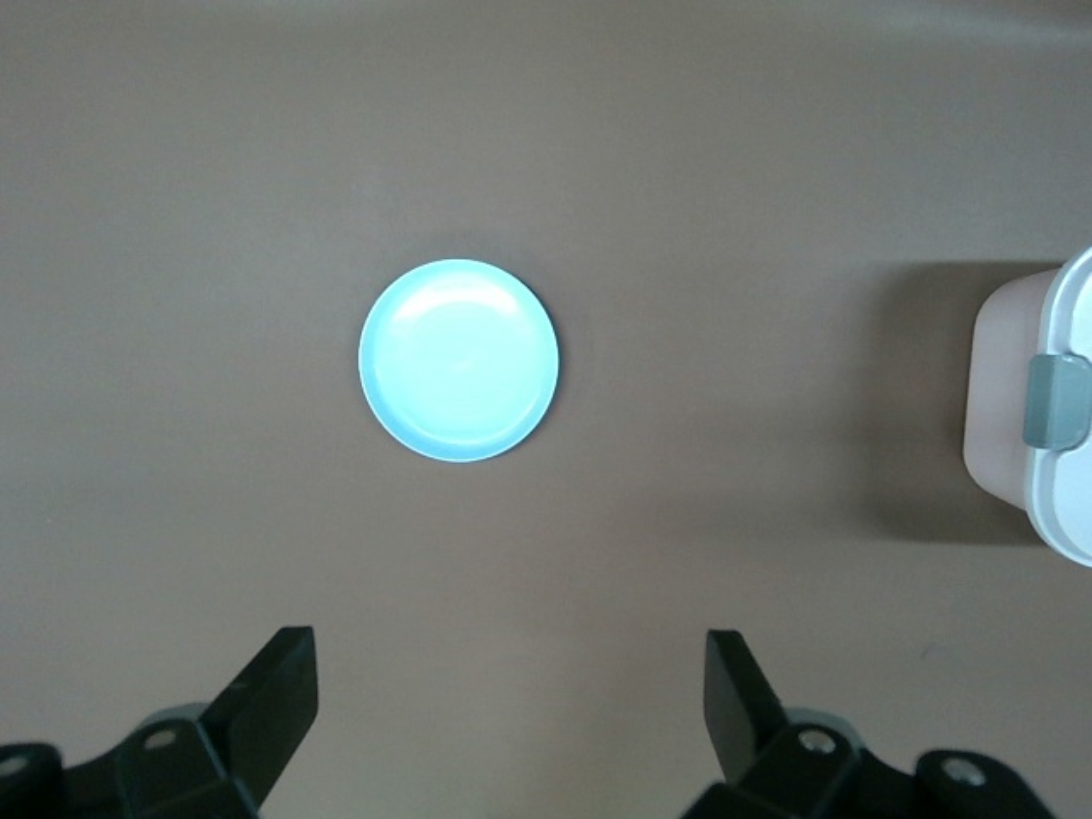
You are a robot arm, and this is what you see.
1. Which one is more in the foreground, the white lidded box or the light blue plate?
the white lidded box
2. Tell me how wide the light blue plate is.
18.8cm
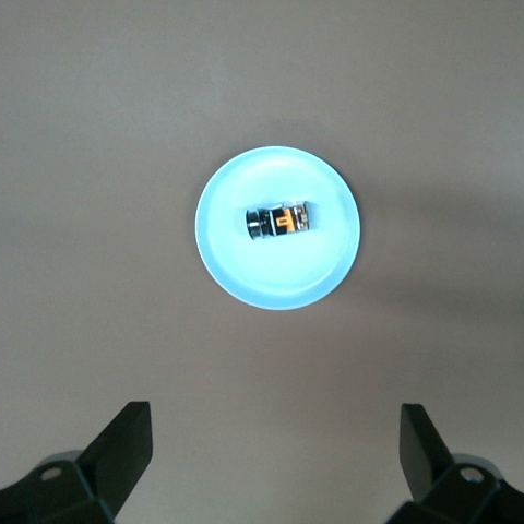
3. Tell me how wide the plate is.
18.7cm
